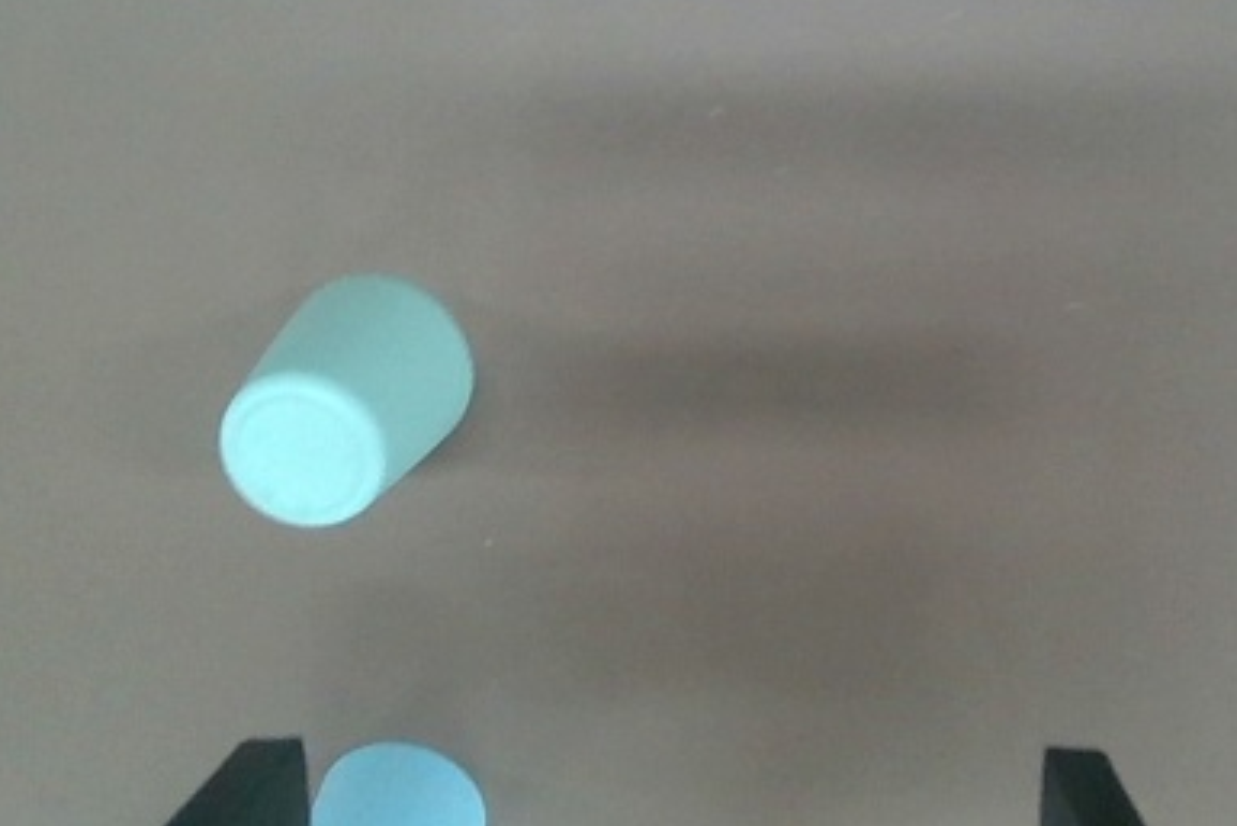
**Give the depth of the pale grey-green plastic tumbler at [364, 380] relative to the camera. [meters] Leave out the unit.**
0.418

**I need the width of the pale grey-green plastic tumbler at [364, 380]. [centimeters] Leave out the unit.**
6.4

